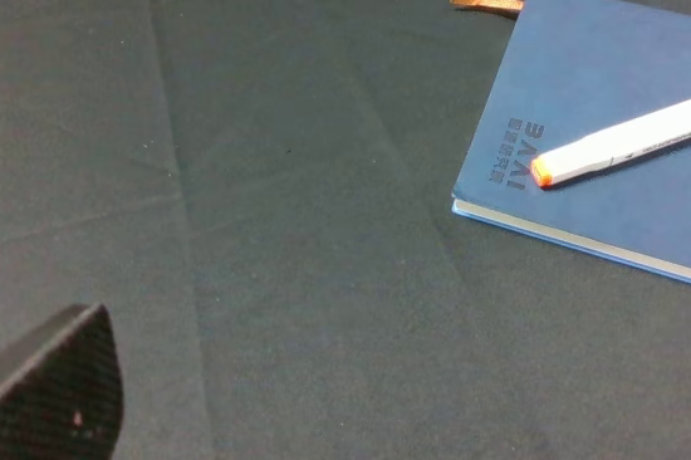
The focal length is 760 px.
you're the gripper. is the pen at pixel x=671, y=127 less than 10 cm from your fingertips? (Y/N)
N
